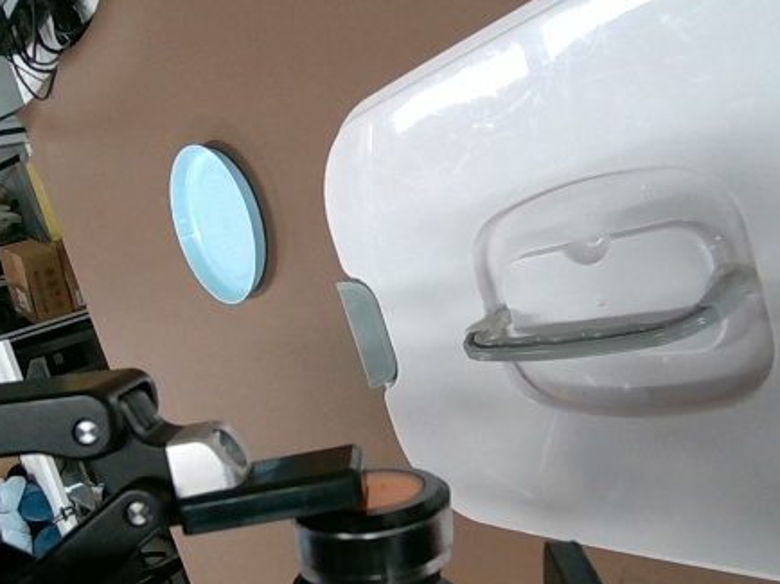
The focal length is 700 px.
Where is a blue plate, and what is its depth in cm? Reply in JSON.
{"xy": [220, 227], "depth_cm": 80.9}
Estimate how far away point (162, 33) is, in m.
0.786
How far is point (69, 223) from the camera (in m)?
1.236
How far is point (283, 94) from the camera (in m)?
0.650
